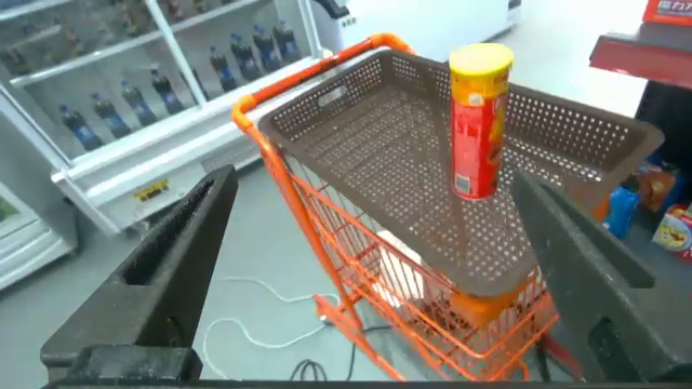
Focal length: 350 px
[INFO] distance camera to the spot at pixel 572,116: 0.5 meters.
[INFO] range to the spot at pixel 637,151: 0.4 meters.
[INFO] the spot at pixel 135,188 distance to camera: 1.7 meters.
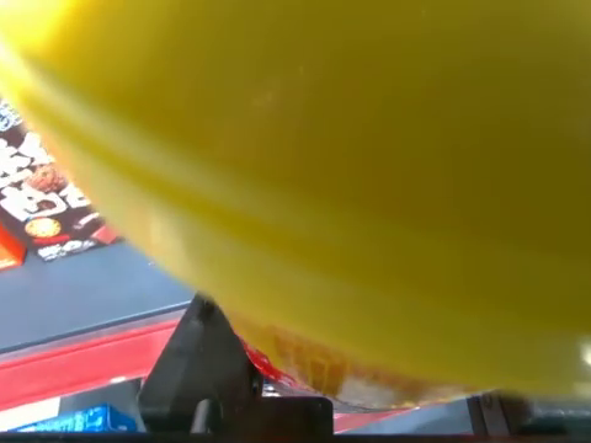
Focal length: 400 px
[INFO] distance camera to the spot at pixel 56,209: 0.3 meters.
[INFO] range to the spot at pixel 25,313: 0.3 meters.
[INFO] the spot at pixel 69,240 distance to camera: 0.3 meters.
